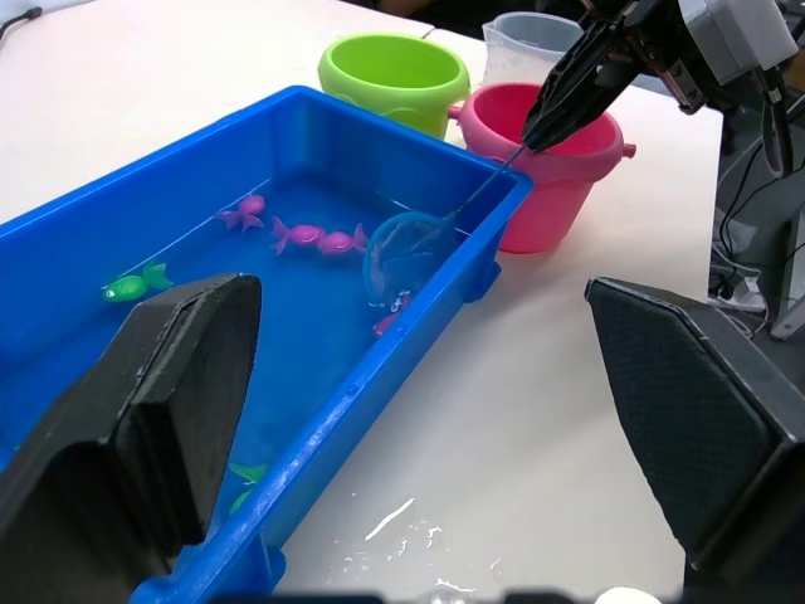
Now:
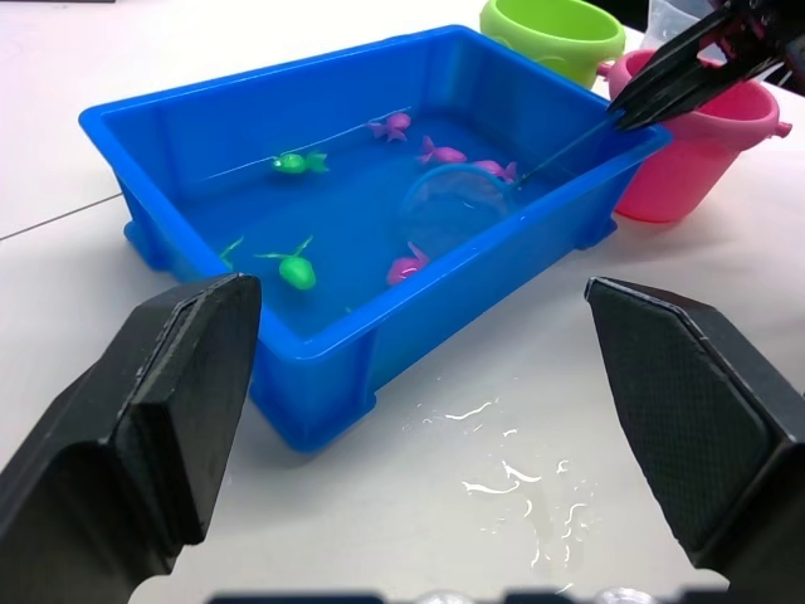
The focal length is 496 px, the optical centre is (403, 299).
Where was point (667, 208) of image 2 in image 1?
[543, 239]
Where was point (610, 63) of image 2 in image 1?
[459, 105]
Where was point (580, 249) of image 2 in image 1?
[469, 303]
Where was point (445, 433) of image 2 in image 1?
[371, 567]
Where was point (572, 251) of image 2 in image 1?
[462, 306]
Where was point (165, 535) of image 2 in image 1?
on the gripper
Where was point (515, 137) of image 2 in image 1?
[380, 194]
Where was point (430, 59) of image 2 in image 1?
[273, 129]
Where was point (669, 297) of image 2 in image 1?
on the gripper
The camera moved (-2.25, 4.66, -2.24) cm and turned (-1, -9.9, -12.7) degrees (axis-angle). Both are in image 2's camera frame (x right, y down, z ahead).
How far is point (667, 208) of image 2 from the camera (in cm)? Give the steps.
Same point in image 1: (543, 239)
Lens distortion: small
Corrected for the turn = (543, 239) rotated by (1, 9.9, 12.7) degrees = (653, 270)
Disparity in y = 270 - 208 = 62 px
Pixels from centre = 270 - 299 = -29 px
Depth = (focal length · move down - pixels from centre · move ahead) / disparity = (496 · 4.66 - (-29) · (-2.24)) / 62 = (2311.36 - 64.96) / 62 = 2246.4 / 62 = 36.2 cm
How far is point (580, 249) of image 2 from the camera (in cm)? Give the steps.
Same point in image 1: (469, 303)
Lens distortion: small
Corrected for the turn = (469, 303) rotated by (1, 9.9, 12.7) degrees = (557, 319)
Disparity in y = 319 - 249 = 70 px
Pixels from centre = 319 - 299 = 20 px
Depth = (focal length · move down - pixels from centre · move ahead) / disparity = (496 · 4.66 - 20 · (-2.24)) / 70 = (2311.36 - (-44.8)) / 70 = 2356.16 / 70 = 33.7 cm
